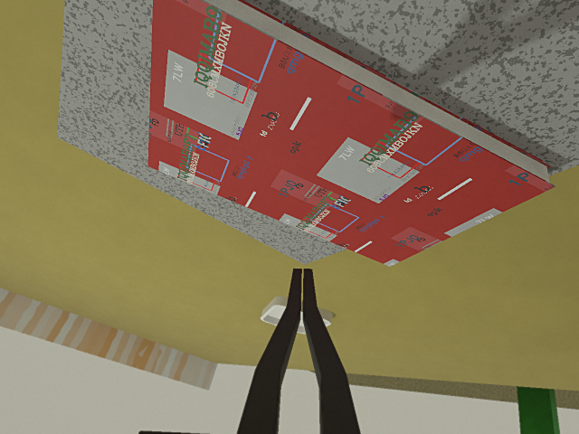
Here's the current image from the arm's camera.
Input: the depth at the point at x=519, y=11?
Output: I'd say 14.6 centimeters.
Input: How far away does the point at x=206, y=316 sit from the point where this was shot?
Output: Roughly 79.6 centimeters from the viewpoint.
Input: distance from the point at x=206, y=316 to the book located at x=319, y=135?
Output: About 67.8 centimeters.
Input: farther from camera: the point at x=526, y=56 than the book located at x=319, y=135? (yes/no)
Output: No
Input: Give the 3D distance separating the point at x=507, y=6 and the point at x=519, y=11.
Output: About 0.5 centimeters apart.
Input: Let me check the distance from the point at x=362, y=230 to the point at x=59, y=335.
Output: It comes to 140.7 centimeters.
Input: Which object lies further away from the lens, the point at x=507, y=6 or the point at x=14, y=195?
Output: Looks like the point at x=14, y=195.
Input: Between the point at x=362, y=230 and the point at x=59, y=335, what's closest to the camera?
Output: The point at x=362, y=230, I think.
